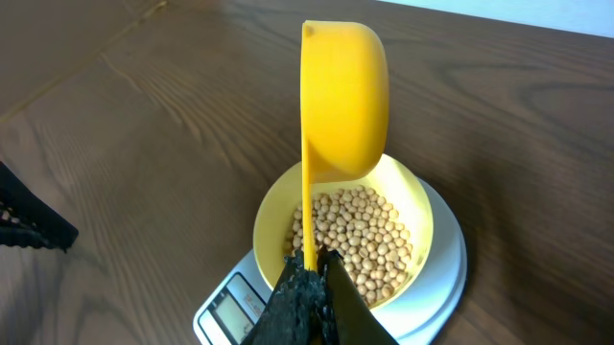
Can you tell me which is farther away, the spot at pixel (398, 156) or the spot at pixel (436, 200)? The spot at pixel (398, 156)
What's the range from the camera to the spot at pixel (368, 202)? Approximately 24.4 cm
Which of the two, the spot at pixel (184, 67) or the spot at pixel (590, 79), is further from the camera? The spot at pixel (184, 67)
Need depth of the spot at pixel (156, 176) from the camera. Approximately 41.0 cm
